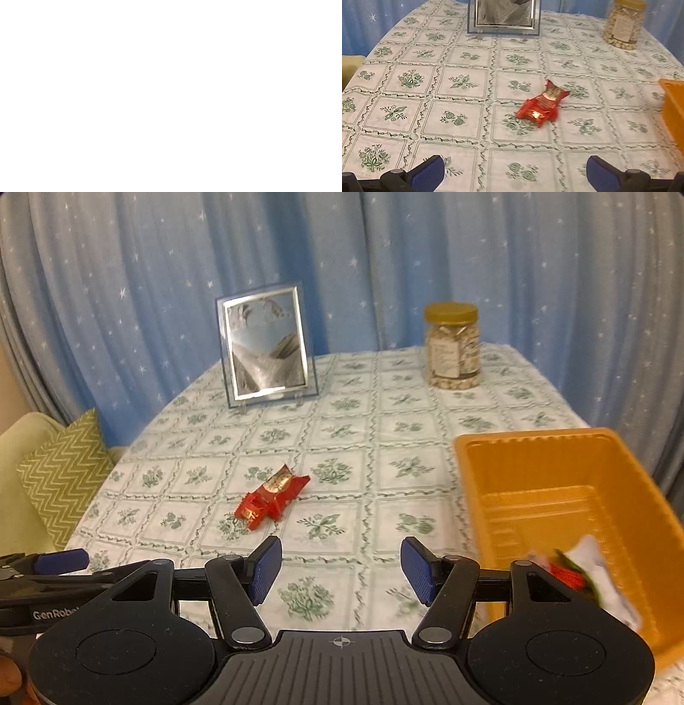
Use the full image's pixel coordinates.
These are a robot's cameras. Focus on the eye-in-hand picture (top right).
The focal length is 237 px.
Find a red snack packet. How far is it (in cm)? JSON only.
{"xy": [541, 106], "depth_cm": 35.9}
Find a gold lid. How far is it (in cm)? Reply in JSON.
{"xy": [630, 1], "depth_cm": 51.5}
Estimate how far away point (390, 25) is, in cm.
81.4
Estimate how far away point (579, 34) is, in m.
0.62
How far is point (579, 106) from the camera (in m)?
0.39
